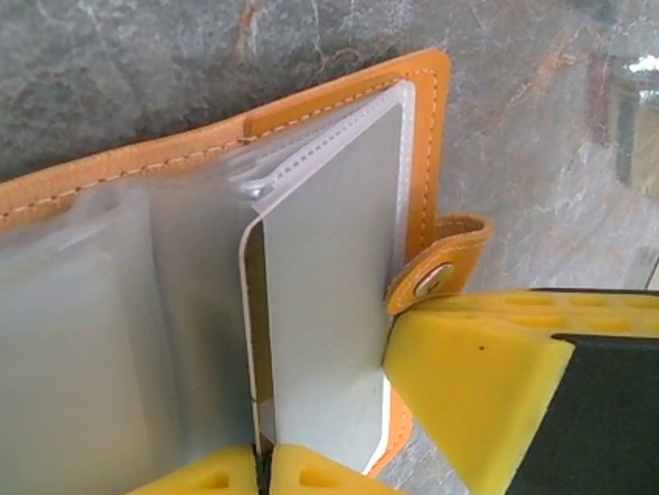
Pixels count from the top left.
**Question:** how far behind point (x=76, y=337), depth-wise, is point (x=479, y=193)? Use cm. Leave out the unit.
**Answer:** 10.4

**Question:** Given 8 cm, is point (x=459, y=170) nearer the camera than that? True or false?
**Answer:** False.

**Question:** How much distance separates the camera from point (x=580, y=341)? Use cm. Leave out the unit.
**Answer:** 11.0

**Question:** Can you tell how far point (x=219, y=252) is from the camera? Use cm. Leave out the unit.
**Answer:** 7.7

**Question:** Judging from the image, how far is point (x=411, y=375) from point (x=219, y=252)? Use cm. Leave out the unit.
**Answer:** 7.0

**Question:** What is the depth value of point (x=411, y=375)? Use cm. Leave out the unit.
**Answer:** 13.3

